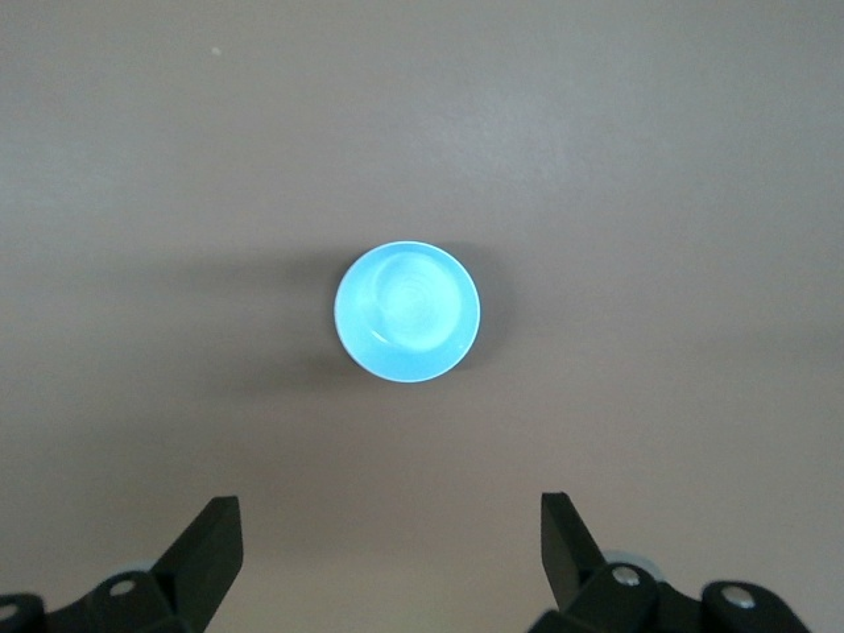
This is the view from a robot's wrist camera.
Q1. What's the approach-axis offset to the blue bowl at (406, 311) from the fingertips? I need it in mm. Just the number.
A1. 310

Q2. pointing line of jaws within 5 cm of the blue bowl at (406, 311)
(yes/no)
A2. yes

